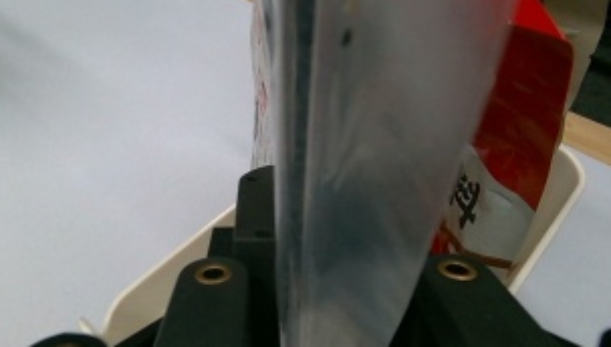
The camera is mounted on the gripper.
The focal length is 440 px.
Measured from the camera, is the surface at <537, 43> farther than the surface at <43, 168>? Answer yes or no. no
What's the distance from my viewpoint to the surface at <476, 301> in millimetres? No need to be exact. about 68 mm
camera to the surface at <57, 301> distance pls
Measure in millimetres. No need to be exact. about 267 mm
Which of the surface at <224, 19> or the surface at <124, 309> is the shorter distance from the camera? the surface at <124, 309>
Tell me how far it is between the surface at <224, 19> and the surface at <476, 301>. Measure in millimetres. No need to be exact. about 489 mm
